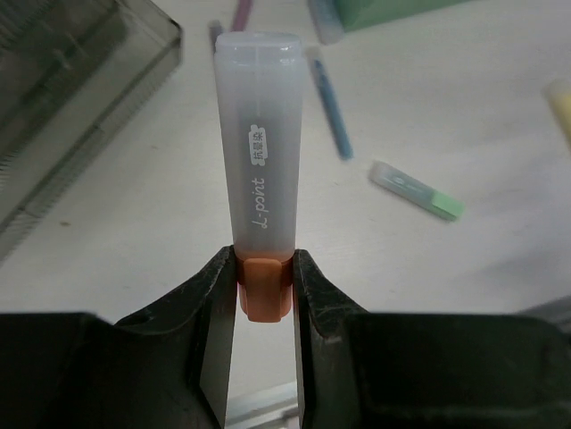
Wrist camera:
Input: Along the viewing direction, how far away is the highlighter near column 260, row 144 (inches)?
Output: roughly 4.2 inches
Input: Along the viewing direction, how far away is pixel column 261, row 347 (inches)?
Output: roughly 14.4 inches
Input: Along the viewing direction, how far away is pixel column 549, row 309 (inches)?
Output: roughly 18.0 inches
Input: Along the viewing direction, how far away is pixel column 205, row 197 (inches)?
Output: roughly 13.5 inches
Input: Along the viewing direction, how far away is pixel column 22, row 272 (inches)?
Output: roughly 12.1 inches
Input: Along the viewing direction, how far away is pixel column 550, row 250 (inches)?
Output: roughly 17.8 inches
